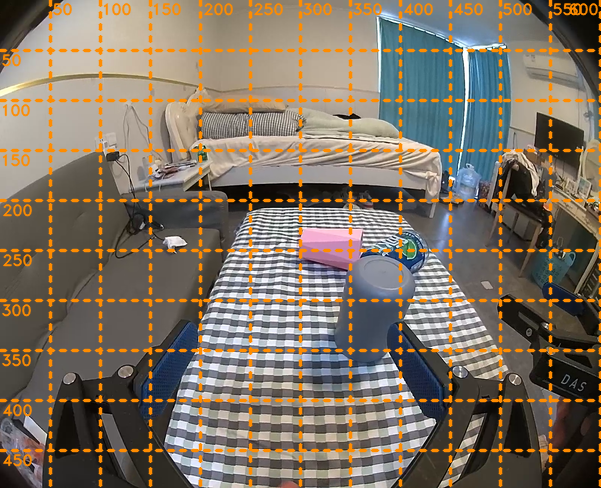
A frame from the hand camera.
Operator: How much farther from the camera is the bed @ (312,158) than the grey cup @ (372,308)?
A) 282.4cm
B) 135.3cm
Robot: B
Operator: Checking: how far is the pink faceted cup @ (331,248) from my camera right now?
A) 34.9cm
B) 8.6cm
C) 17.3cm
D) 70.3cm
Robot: A
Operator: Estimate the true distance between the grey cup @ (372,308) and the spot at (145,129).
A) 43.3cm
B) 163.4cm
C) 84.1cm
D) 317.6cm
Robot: B
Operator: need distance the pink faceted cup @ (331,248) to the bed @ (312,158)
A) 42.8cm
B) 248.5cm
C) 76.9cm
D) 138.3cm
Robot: D
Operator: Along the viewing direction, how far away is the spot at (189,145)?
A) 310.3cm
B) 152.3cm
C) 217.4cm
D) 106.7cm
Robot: B
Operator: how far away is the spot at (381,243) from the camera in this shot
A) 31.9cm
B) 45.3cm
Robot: A
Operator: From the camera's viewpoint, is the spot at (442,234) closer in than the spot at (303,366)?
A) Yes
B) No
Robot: B
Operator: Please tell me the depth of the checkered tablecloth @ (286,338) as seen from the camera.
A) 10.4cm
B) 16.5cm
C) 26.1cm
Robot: C
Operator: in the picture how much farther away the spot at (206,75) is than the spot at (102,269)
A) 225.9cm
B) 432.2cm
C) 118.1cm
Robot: C
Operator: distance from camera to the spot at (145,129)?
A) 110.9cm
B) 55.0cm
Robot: A
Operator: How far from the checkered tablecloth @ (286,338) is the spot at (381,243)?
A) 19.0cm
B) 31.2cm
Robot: A
